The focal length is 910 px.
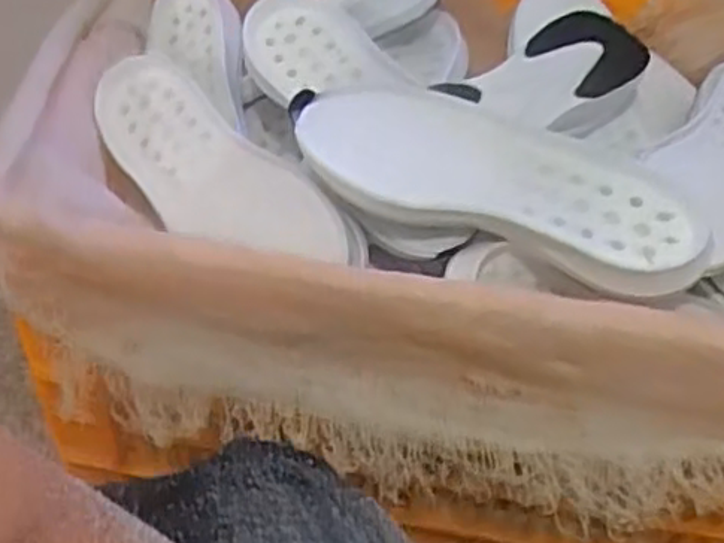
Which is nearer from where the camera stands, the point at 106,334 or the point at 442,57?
the point at 106,334

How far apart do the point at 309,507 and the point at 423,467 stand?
278 millimetres

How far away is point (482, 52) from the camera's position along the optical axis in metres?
0.960

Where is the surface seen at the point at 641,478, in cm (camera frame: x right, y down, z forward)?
(18.0, 13.4, 59.6)

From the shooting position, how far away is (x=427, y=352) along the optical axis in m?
0.619

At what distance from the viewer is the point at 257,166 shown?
70.5cm

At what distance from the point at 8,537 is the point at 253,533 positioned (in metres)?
0.107

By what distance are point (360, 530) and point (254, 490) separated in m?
0.046

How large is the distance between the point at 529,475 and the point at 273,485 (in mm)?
282

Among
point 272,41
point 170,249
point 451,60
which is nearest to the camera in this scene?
point 170,249

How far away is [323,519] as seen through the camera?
36.1 cm

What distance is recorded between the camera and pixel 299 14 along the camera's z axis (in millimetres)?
787

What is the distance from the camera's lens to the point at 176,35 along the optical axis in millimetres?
897

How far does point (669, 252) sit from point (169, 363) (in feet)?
1.230

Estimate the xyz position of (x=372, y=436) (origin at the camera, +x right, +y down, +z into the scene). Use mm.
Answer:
(7, 115, 633)

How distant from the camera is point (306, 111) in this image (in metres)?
0.682

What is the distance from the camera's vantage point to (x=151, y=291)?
2.011 feet

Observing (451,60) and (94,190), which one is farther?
(451,60)

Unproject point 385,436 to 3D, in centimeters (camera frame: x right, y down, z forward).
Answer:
(1.6, 11.4, 63.0)

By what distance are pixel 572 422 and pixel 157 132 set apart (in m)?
0.396

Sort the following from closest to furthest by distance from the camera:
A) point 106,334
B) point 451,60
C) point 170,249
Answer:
1. point 170,249
2. point 106,334
3. point 451,60

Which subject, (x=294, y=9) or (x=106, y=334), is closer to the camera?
(x=106, y=334)

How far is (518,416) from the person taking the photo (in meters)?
0.658
